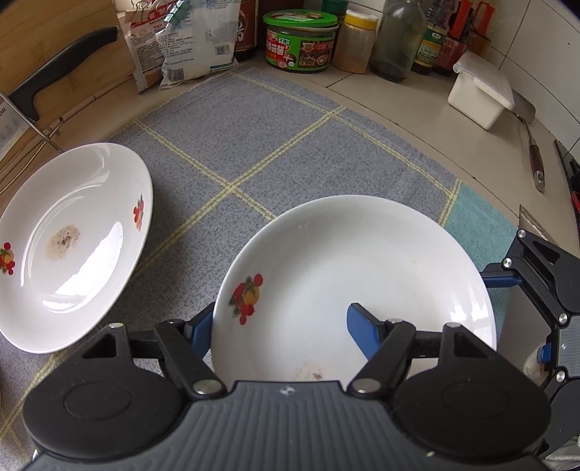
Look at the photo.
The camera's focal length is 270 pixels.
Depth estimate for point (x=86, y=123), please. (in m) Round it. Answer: 0.24
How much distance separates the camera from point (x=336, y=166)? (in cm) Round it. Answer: 23
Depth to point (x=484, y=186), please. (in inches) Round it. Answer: 10
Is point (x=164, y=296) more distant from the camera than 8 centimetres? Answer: Yes.
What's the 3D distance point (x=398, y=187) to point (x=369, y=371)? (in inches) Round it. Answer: 8
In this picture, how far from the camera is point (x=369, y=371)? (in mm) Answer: 66
